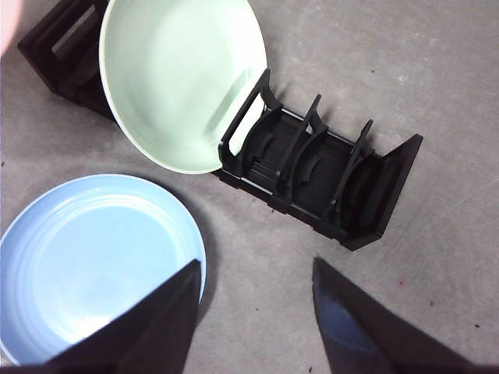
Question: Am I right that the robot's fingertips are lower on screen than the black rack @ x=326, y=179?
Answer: yes

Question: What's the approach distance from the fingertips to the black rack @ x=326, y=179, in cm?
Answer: approximately 27.6cm

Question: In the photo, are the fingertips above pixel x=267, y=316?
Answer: yes

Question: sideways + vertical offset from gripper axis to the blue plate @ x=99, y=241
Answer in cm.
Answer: left: 16.1cm / down: 11.2cm

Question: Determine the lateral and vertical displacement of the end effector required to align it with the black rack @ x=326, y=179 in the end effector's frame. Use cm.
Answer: right: 8.1cm / down: 6.8cm

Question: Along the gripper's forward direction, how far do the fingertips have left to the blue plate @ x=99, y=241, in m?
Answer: approximately 0.213m

